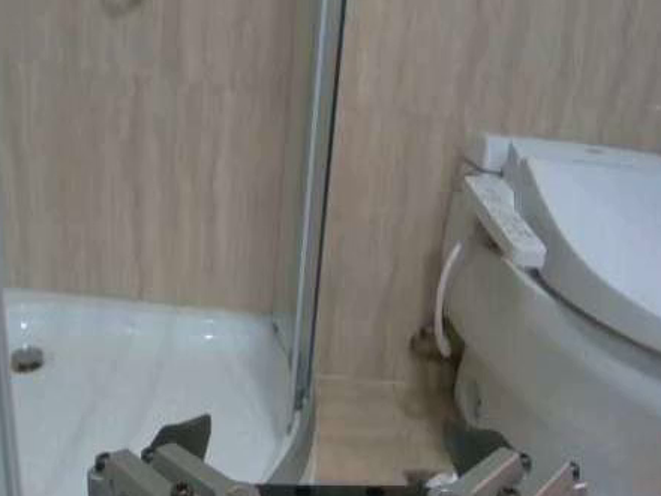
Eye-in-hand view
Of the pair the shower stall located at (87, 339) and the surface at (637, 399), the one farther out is the shower stall located at (87, 339).
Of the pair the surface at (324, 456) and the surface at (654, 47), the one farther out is the surface at (654, 47).
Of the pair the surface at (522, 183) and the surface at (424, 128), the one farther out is the surface at (424, 128).
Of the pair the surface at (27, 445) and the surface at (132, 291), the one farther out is the surface at (132, 291).
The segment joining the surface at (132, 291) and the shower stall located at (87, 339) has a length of 15.2 cm.
